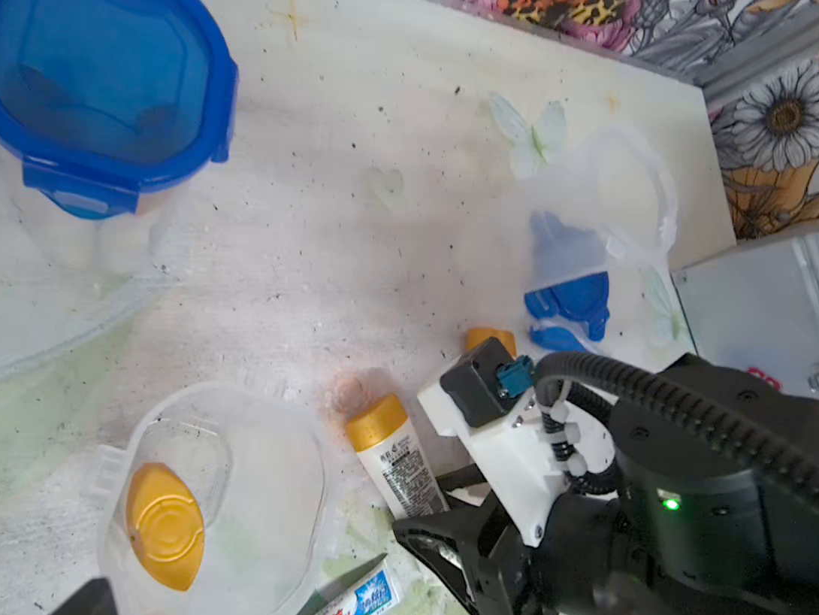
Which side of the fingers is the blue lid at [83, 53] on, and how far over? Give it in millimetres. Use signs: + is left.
93

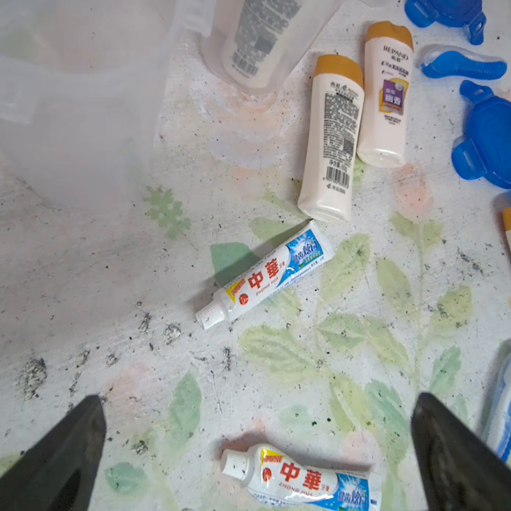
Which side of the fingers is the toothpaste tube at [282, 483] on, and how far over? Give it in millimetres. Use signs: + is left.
-11

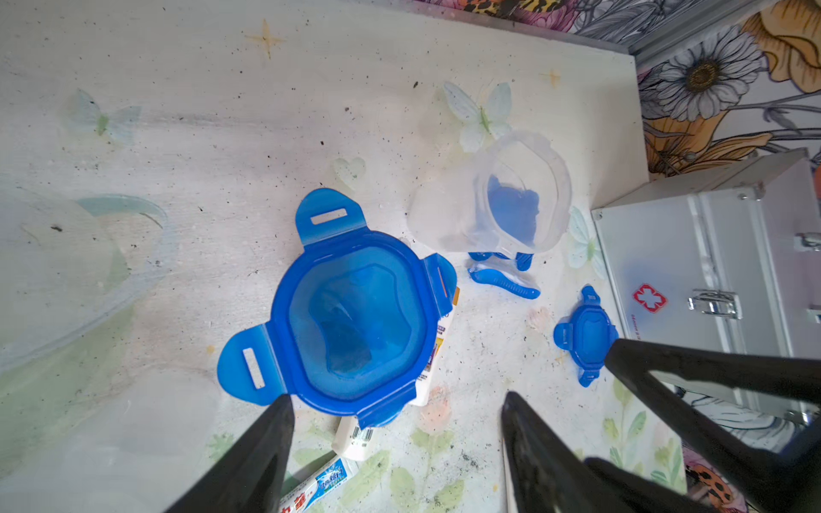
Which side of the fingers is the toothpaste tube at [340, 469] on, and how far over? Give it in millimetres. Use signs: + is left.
57

